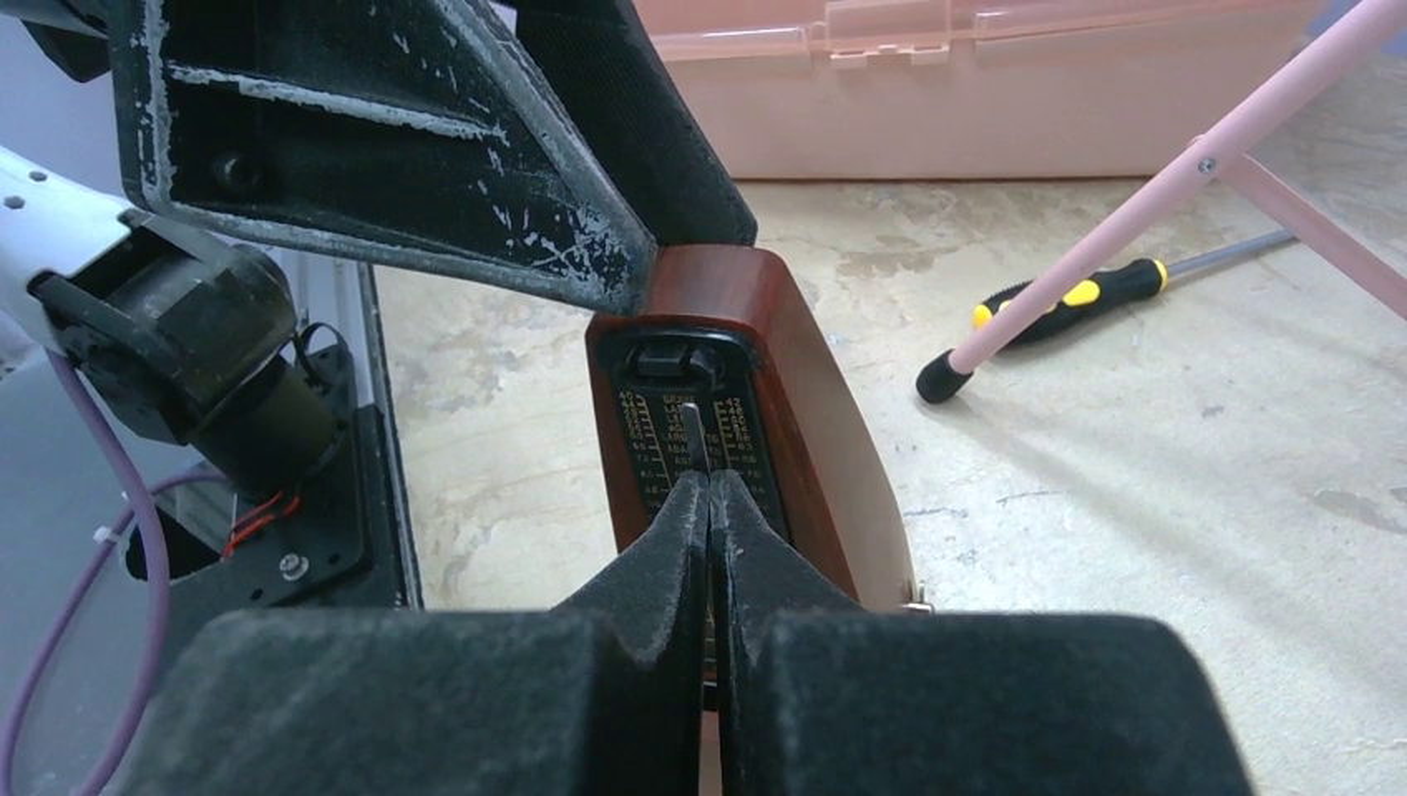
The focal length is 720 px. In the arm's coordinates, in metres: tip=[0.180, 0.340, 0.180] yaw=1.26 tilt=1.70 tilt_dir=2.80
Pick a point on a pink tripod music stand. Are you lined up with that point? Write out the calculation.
Pink tripod music stand: at (1213, 158)
Spot straight below the gripper: (804, 772)
Error right in the image ≈ 0.167 m
Error up in the image ≈ 0.133 m
Image right, in the arm's axes = (cos(yaw), sin(yaw)) = (cos(1.26), sin(1.26)) = (0.306, 0.952)
Image up, in the arm's axes = (-sin(yaw), cos(yaw)) = (-0.952, 0.306)
Move = error right × image right + error up × image up = 0.167 × (0.306, 0.952) + 0.133 × (-0.952, 0.306) = (-0.076, 0.200) m
Goal = tip + move = (0.180, 0.340) + (-0.076, 0.200) = (0.104, 0.540) m
Distance to move = √((-0.076)² + 0.200²) = 0.214 m
Lined up (within 0.02 m)? 0.214 ≥ 0.02, so no
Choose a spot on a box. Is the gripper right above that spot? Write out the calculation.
Box: at (842, 90)
Spot straight below the gripper: (804, 772)
Error right in the image ≈ 0.069 m
Error up in the image ≈ 0.355 m
Image right, in the arm's axes = (cos(yaw), sin(yaw)) = (cos(1.26), sin(1.26)) = (0.306, 0.952)
Image up, in the arm's axes = (-sin(yaw), cos(yaw)) = (-0.952, 0.306)
Move = error right × image right + error up × image up = 0.069 × (0.306, 0.952) + 0.355 × (-0.952, 0.306) = (-0.317, 0.174) m
Goal = tip + move = (0.180, 0.340) + (-0.317, 0.174) = (-0.137, 0.514) m
Distance to move = √((-0.317)² + 0.174²) = 0.362 m
Lined up (within 0.02 m)? 0.362 ≥ 0.02, so no
